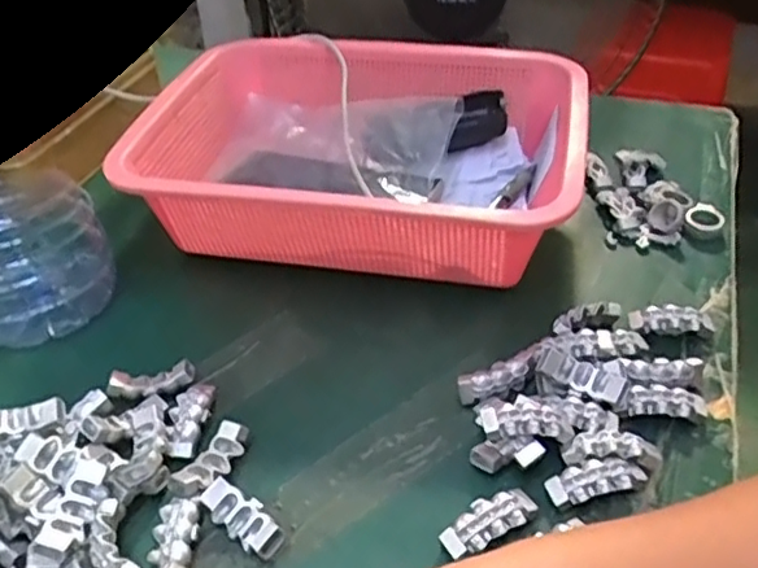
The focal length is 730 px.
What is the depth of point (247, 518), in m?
0.347
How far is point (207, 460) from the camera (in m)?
0.372
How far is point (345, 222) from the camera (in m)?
0.488
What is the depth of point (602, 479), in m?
0.354
